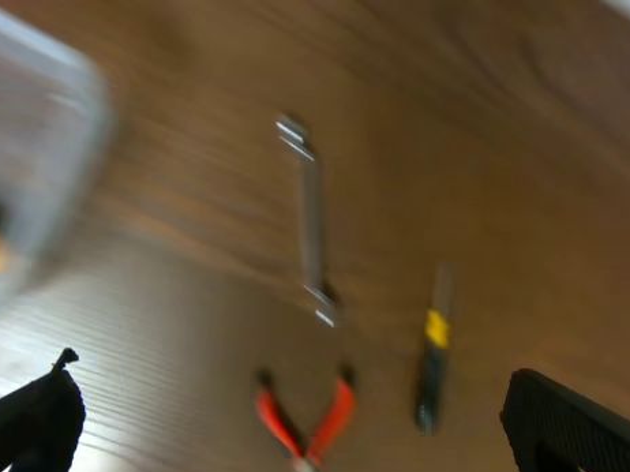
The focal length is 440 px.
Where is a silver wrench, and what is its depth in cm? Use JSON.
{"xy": [291, 130], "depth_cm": 35.3}
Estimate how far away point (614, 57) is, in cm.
39.1
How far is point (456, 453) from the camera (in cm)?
39.9
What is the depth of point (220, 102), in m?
0.342
